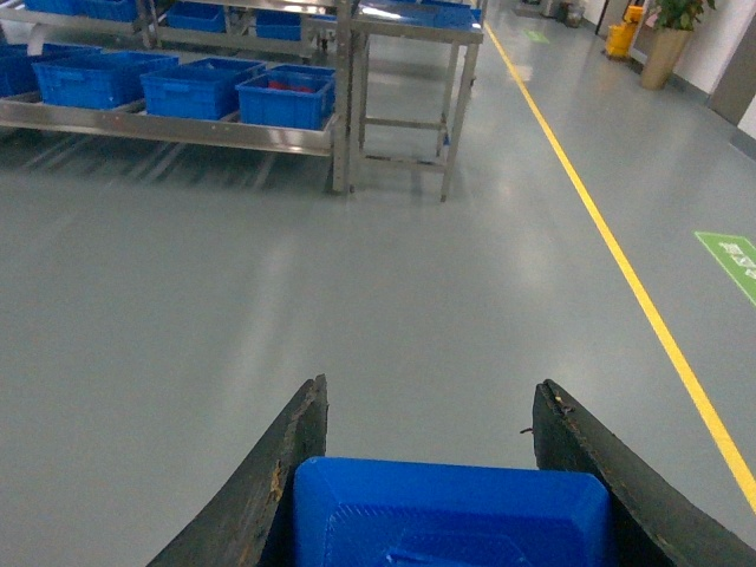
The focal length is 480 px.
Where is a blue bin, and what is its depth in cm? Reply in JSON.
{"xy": [363, 513], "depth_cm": 6.4}
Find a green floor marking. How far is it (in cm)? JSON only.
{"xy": [734, 253], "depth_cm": 230.0}
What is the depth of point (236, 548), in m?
0.059
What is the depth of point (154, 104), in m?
2.017
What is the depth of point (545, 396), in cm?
9.0
